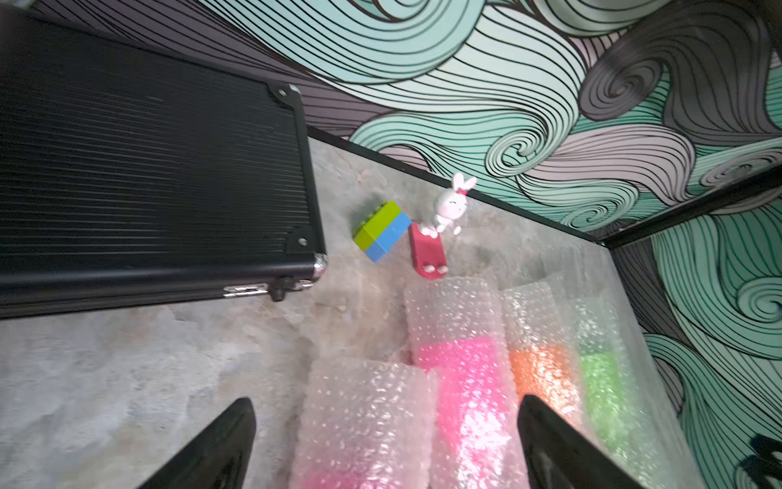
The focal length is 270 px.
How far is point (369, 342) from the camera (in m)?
0.292
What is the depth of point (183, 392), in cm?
20.7
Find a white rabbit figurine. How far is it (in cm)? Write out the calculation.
Location: (452, 201)
Edge pixels: (429, 236), (469, 178)
Size in pixels = sqrt((469 - 429)^2 + (236 - 178)^2) = 70 px
Physical size: about 9.1 cm
Distance from the camera = focal length * physical size / size in pixels = 270 * 9.1 / 70 = 35.1 cm
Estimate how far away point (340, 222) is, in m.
0.333
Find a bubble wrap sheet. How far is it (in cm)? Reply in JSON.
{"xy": [541, 340], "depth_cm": 31.3}
